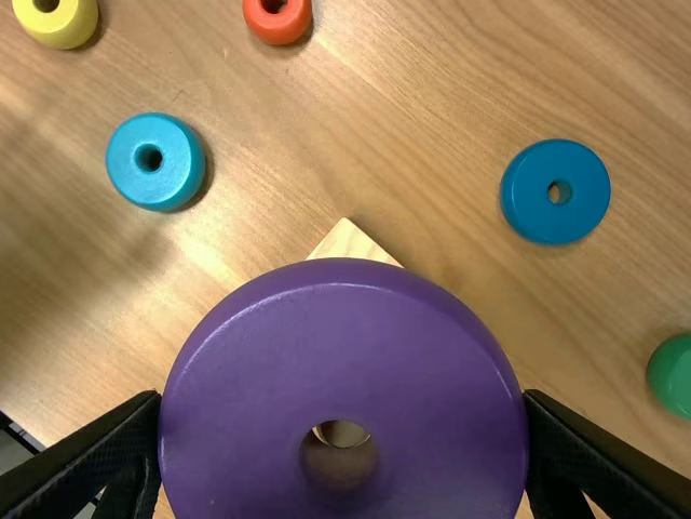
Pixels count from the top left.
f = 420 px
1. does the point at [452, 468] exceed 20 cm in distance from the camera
no
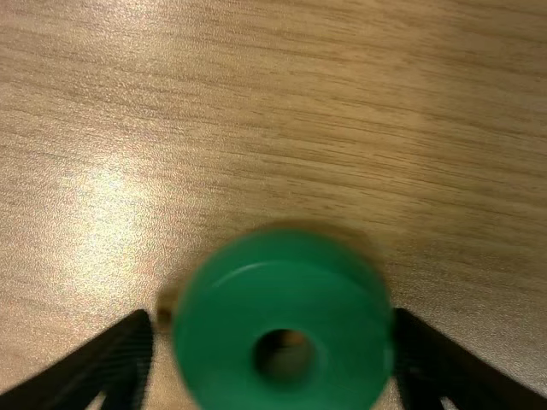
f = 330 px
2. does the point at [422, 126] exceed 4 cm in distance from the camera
yes
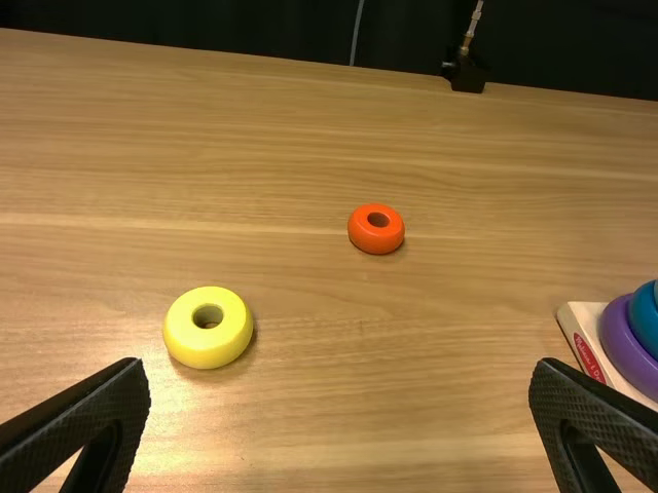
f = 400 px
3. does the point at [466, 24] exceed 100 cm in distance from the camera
no
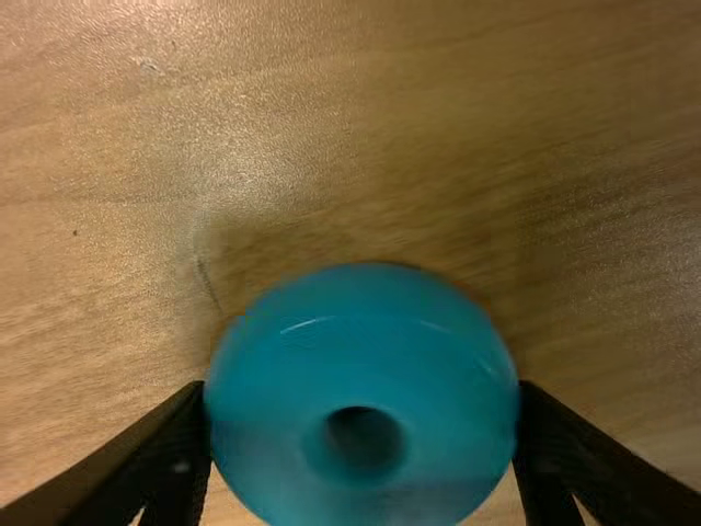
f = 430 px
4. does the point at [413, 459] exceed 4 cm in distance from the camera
yes
